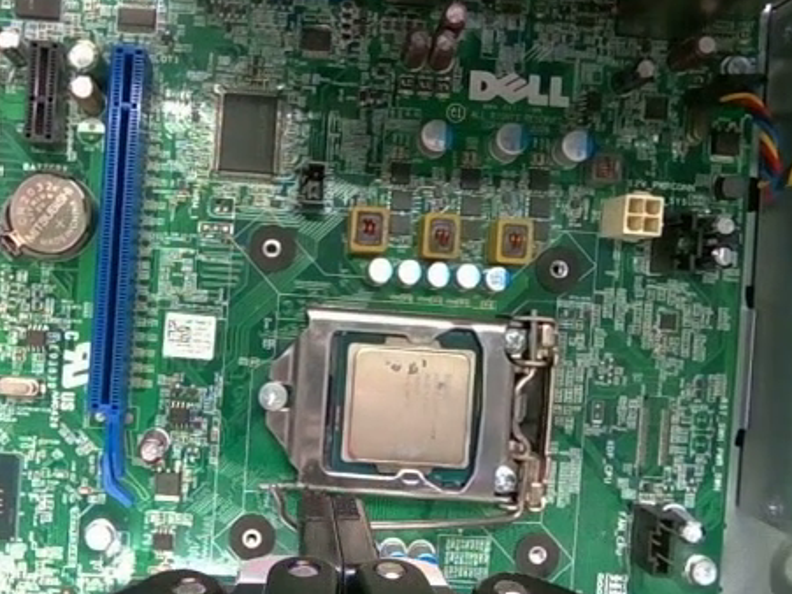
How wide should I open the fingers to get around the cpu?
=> about 3.3 centimeters
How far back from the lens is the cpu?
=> about 17.6 centimeters
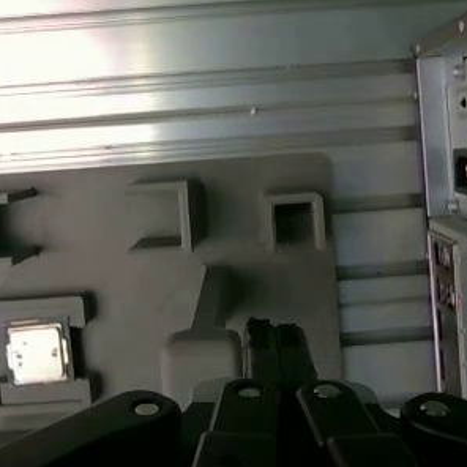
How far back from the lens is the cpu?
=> about 34.9 centimeters
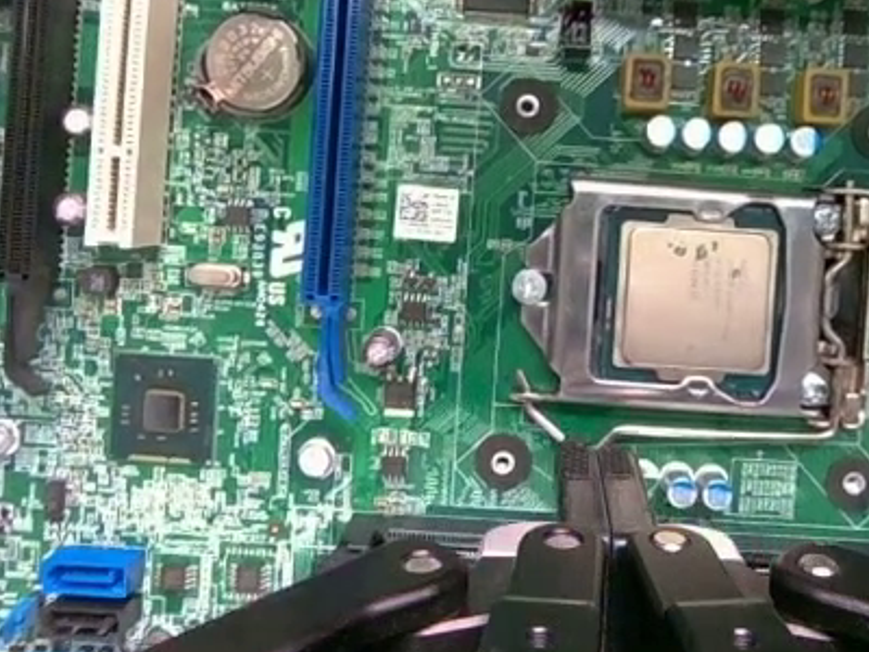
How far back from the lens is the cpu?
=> about 17.8 centimeters
